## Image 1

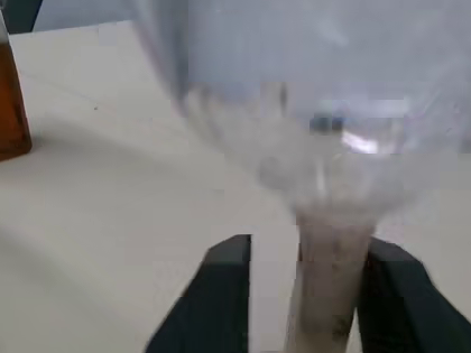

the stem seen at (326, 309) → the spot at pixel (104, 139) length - 280 millimetres.
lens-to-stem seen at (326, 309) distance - 81 millimetres.
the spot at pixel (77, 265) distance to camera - 199 millimetres.
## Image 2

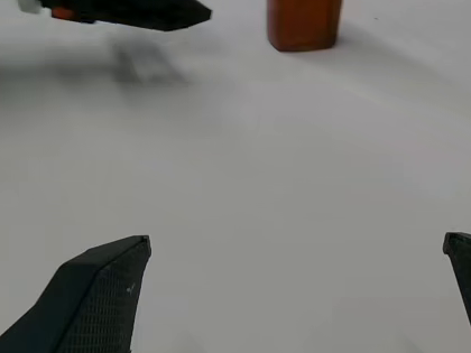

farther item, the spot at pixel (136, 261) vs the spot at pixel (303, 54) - The spot at pixel (303, 54).
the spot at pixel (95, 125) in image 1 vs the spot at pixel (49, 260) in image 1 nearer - The spot at pixel (49, 260) in image 1.
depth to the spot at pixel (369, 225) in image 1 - 71 millimetres.
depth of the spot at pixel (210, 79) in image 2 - 334 millimetres.
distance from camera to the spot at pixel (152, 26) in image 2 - 310 millimetres.
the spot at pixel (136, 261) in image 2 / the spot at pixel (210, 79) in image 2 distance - 256 millimetres.
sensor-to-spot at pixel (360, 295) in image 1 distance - 85 millimetres.
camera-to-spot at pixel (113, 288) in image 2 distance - 79 millimetres.
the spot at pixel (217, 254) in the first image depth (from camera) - 84 millimetres.
